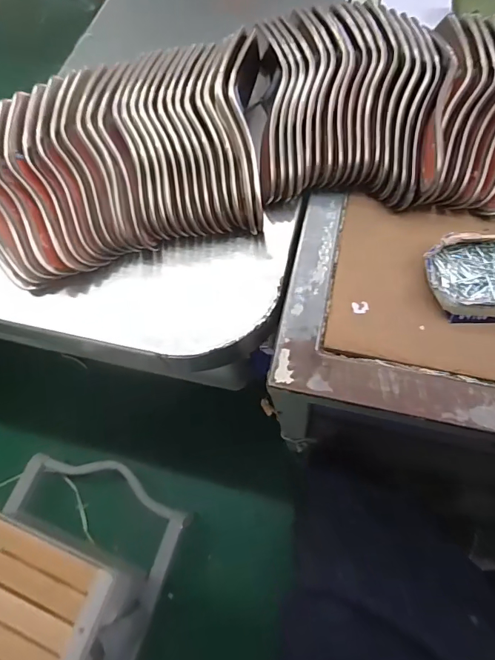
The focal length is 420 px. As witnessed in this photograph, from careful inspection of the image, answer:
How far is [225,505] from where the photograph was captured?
1028 millimetres

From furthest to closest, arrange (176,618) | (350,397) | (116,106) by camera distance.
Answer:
1. (176,618)
2. (116,106)
3. (350,397)

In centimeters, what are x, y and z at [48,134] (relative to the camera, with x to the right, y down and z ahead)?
(-22.0, -22.1, 44.5)

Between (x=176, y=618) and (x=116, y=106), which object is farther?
(x=176, y=618)

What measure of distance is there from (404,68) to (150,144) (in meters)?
0.29

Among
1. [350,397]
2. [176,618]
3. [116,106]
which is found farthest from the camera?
[176,618]

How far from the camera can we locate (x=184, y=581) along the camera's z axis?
1047 mm

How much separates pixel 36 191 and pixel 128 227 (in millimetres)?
116

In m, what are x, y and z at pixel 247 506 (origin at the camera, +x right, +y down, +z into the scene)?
(0.003, 0.368, 1.008)

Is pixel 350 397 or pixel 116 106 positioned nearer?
pixel 350 397

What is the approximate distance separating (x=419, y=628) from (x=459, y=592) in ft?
0.28

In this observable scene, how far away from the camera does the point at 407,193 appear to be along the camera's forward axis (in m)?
0.40

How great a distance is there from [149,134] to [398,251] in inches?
11.45

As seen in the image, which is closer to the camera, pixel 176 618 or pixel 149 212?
pixel 149 212

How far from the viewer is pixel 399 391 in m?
0.38

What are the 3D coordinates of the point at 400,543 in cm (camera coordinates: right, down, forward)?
(20.3, 27.0, 60.6)

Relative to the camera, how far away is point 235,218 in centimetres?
42.1

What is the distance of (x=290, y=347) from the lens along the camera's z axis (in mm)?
409

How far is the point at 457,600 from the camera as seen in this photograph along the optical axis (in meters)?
0.55

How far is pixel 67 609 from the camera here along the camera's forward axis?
0.67 metres

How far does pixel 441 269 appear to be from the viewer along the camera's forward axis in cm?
40.5

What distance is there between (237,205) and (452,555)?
532 millimetres

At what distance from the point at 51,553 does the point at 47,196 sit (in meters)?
0.54
